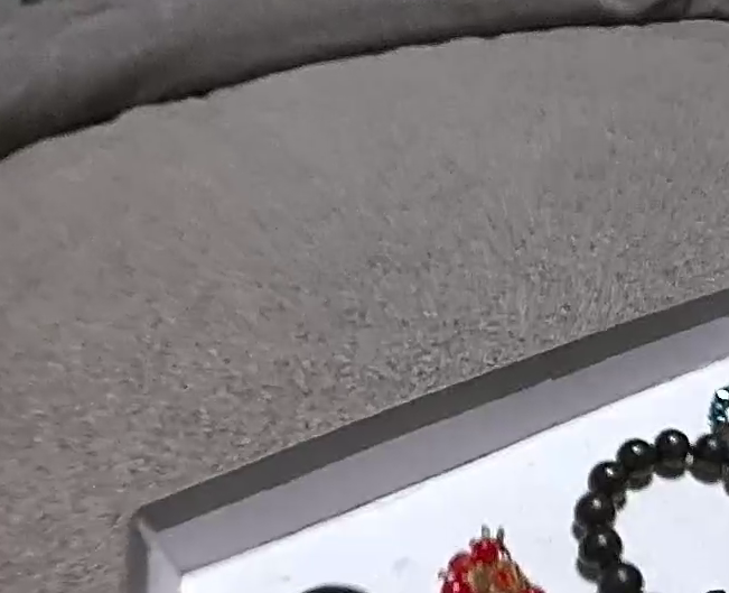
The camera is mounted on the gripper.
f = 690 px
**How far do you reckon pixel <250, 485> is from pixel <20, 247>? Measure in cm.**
36.1

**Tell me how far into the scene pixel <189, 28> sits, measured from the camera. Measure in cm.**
72.3

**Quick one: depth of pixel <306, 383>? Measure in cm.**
30.3

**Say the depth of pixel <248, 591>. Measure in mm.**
214

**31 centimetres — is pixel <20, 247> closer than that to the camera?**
Nope.

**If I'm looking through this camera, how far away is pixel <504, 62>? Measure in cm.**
70.0

